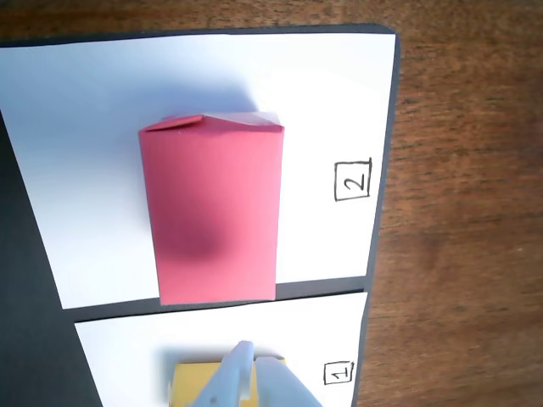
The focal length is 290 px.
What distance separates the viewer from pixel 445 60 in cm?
10.7

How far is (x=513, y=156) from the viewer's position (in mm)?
117

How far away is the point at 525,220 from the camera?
0.420ft

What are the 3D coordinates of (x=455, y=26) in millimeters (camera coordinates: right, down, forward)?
(72, -68, 101)

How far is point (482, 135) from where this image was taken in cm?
11.5

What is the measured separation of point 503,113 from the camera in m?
0.111

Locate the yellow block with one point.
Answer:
(189, 386)

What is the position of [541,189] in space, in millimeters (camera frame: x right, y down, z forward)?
(124, -14, 121)

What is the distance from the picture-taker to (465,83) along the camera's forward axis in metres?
0.109

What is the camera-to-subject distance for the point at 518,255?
136 mm

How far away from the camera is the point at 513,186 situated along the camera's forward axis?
122 mm
